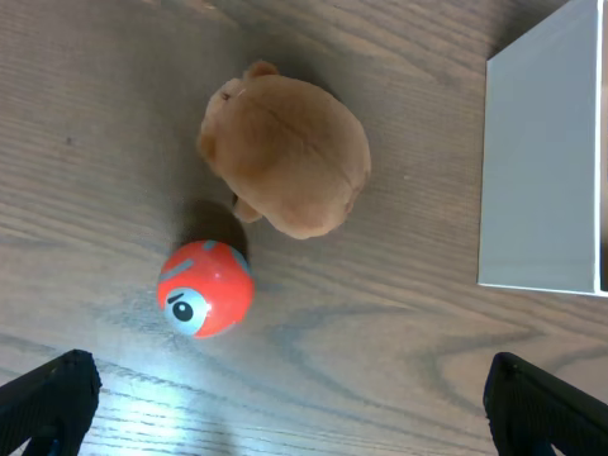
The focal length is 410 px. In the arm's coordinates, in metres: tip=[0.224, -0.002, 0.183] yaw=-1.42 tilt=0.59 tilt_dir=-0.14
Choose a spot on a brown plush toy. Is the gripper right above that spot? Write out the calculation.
Brown plush toy: pixel (284, 146)
Going straight down, the gripper lands at: (235, 313)
Offset right in the image ~ 0.022 m
Offset up in the image ~ 0.091 m
Image right, in the arm's axes = (cos(yaw), sin(yaw)) = (cos(-1.42), sin(-1.42)) = (0.150, -0.989)
Image up, in the arm's axes = (-sin(yaw), cos(yaw)) = (0.989, 0.150)
Move = offset right * image right + offset up * image up = 0.022 * (0.150, -0.989) + 0.091 * (0.989, 0.150) = (0.093, -0.008) m
Goal = tip + move = (0.224, -0.002) + (0.093, -0.008) = (0.317, -0.010) m
Length of the move = sqrt(0.093**2 + (-0.008)**2) = 0.093 m
Lined up (within 0.02 m)? 0.093 >= 0.02, so no
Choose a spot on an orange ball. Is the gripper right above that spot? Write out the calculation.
Orange ball: pixel (204, 290)
Going straight down, the gripper lands at: (235, 313)
Offset right in the image ~ -0.018 m
Offset up in the image ~ 0.013 m
Image right, in the arm's axes = (cos(yaw), sin(yaw)) = (cos(-1.42), sin(-1.42)) = (0.150, -0.989)
Image up, in the arm's axes = (-sin(yaw), cos(yaw)) = (0.989, 0.150)
Move = offset right * image right + offset up * image up = -0.018 * (0.150, -0.989) + 0.013 * (0.989, 0.150) = (0.010, 0.020) m
Goal = tip + move = (0.224, -0.002) + (0.010, 0.020) = (0.234, 0.018) m
Length of the move = sqrt(0.010**2 + 0.020**2) = 0.022 m
Lined up (within 0.02 m)? 0.022 >= 0.02, so no
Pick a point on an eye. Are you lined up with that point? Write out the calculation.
Eye: pixel (185, 309)
Going straight down, the gripper lands at: (235, 313)
Offset right in the image ~ -0.028 m
Offset up in the image ~ 0.002 m
Image right, in the arm's axes = (cos(yaw), sin(yaw)) = (cos(-1.42), sin(-1.42)) = (0.150, -0.989)
Image up, in the arm's axes = (-sin(yaw), cos(yaw)) = (0.989, 0.150)
Move = offset right * image right + offset up * image up = -0.028 * (0.150, -0.989) + 0.002 * (0.989, 0.150) = (-0.002, 0.028) m
Goal = tip + move = (0.224, -0.002) + (-0.002, 0.028) = (0.222, 0.026) m
Length of the move = sqrt((-0.002)**2 + 0.028**2) = 0.028 m
Lined up (within 0.02 m)? 0.028 >= 0.02, so no
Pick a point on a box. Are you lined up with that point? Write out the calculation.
Box: pixel (574, 238)
Going straight down, the gripper lands at: (235, 313)
Offset right in the image ~ 0.188 m
Offset up in the image ~ 0.043 m
Image right, in the arm's axes = (cos(yaw), sin(yaw)) = (cos(-1.42), sin(-1.42)) = (0.150, -0.989)
Image up, in the arm's axes = (-sin(yaw), cos(yaw)) = (0.989, 0.150)
Move = offset right * image right + offset up * image up = 0.188 * (0.150, -0.989) + 0.043 * (0.989, 0.150) = (0.071, -0.179) m
Goal = tip + move = (0.224, -0.002) + (0.071, -0.179) = (0.295, -0.181) m
Length of the move = sqrt(0.071**2 + (-0.179)**2) = 0.193 m
Lined up (within 0.02 m)? 0.193 >= 0.02, so no
